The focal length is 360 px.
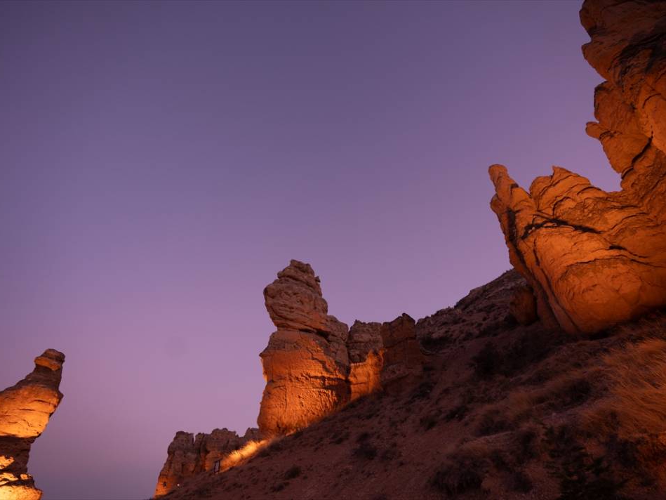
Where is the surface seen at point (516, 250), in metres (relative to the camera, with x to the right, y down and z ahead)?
(9.42, 0.02, 18.36)

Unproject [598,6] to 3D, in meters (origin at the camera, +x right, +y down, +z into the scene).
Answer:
(10.08, -9.23, 13.51)

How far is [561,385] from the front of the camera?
31.6ft

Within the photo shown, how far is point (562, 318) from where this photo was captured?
1526cm

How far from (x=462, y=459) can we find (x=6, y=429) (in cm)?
2380

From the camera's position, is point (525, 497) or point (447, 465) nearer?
point (525, 497)

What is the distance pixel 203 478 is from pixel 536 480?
22.1 m

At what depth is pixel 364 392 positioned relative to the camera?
2309cm

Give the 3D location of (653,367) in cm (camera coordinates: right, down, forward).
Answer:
(728, 267, 809)

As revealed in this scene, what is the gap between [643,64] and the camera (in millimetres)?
9984

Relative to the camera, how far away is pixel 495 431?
9.26 m

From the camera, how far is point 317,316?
2944cm

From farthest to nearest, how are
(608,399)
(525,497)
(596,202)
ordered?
(596,202)
(608,399)
(525,497)

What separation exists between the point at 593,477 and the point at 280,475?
42.5 feet

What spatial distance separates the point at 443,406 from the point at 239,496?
903 cm

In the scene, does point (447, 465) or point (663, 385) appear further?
point (447, 465)

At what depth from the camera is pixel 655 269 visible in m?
12.8

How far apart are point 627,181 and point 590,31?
6299mm

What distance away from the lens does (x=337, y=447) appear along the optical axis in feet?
52.0

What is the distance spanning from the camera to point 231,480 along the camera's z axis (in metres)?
16.9

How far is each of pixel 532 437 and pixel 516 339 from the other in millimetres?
10992

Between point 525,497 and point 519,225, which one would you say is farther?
point 519,225

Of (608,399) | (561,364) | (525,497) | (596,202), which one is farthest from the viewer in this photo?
(596,202)
